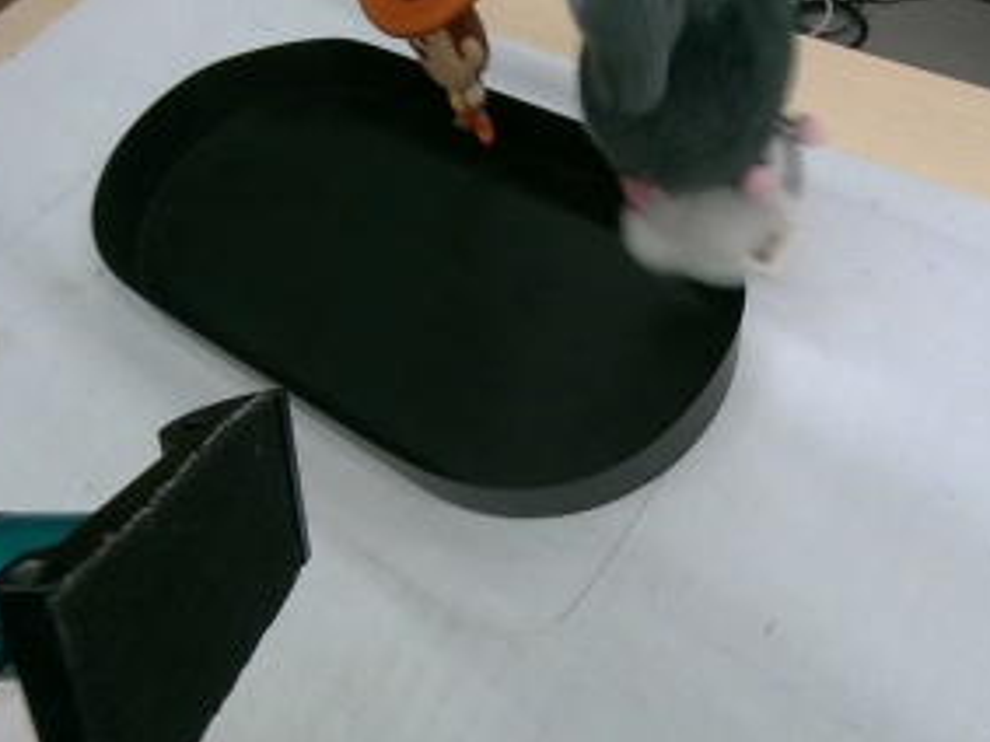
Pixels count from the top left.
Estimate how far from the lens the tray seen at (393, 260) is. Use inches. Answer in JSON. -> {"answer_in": 12.8}
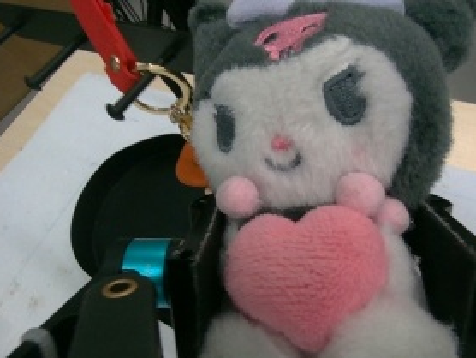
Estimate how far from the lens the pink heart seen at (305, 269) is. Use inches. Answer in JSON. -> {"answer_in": 2.6}
